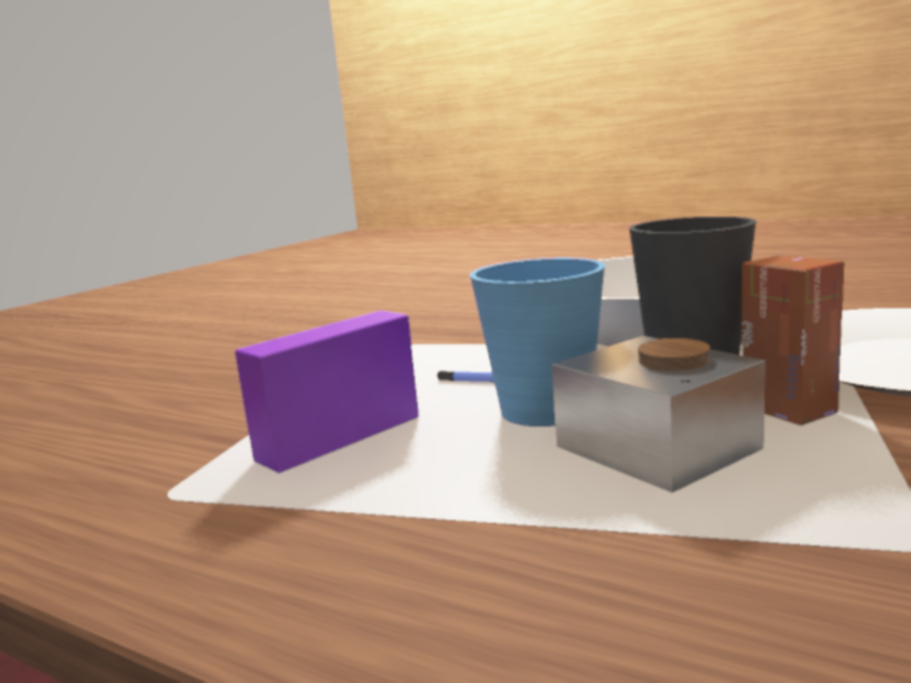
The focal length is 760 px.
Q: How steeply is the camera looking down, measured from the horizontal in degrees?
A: 15
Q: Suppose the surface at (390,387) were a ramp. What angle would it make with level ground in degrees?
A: 90
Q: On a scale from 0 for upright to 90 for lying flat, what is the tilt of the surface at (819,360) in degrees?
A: 0
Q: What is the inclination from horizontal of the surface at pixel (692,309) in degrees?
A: 84
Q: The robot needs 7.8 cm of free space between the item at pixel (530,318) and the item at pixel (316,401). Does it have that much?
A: Nope
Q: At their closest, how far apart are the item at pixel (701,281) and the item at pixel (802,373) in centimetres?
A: 0.9
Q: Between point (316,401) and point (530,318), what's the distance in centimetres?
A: 11.8
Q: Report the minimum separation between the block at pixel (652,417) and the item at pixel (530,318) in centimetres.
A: 1.2
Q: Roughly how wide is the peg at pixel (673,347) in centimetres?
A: 3.3
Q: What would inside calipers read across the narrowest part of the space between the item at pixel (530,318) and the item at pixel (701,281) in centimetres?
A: 2.2
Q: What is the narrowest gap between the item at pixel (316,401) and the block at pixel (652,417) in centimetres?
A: 9.4
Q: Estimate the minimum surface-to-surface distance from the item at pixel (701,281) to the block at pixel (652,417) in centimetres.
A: 2.2
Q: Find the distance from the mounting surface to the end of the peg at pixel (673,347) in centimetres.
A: 0.6
